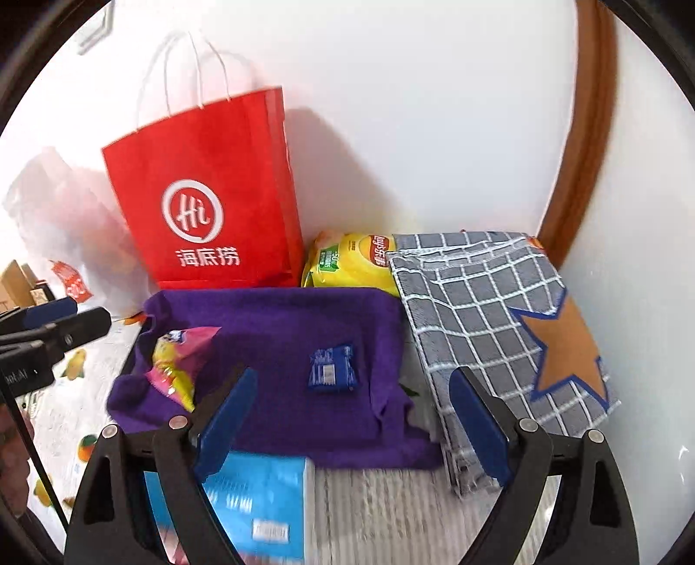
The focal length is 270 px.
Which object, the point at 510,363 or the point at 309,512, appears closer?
the point at 309,512

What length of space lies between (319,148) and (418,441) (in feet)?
1.180

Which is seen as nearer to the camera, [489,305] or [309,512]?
[309,512]

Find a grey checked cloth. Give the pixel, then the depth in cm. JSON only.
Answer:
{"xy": [491, 313], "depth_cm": 30.8}

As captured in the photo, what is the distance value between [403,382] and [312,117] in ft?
1.124

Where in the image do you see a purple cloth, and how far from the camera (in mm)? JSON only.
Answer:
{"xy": [277, 322], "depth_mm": 330}

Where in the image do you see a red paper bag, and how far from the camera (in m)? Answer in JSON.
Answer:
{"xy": [208, 196], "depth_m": 0.242}

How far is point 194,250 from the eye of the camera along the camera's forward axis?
0.291 m

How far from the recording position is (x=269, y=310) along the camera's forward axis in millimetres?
336

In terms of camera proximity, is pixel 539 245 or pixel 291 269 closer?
pixel 291 269

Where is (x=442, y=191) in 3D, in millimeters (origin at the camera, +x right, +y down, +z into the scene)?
(138, -160, 375)

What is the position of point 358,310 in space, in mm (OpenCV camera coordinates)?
(6, 19, 325)

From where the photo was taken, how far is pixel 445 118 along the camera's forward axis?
29.3 cm

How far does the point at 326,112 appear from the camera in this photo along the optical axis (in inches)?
11.21

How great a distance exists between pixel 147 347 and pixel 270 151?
10.85 inches

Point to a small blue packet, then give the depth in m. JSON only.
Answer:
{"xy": [330, 370], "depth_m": 0.269}

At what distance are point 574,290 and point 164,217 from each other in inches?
26.23

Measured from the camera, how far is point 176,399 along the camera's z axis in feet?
0.770

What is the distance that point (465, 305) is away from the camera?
1.042 ft

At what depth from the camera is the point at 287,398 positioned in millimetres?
257

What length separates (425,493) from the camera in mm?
189

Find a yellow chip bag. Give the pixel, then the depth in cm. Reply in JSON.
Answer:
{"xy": [352, 261], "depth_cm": 35.9}

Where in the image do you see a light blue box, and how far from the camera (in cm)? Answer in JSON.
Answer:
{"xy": [256, 509], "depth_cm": 13.4}
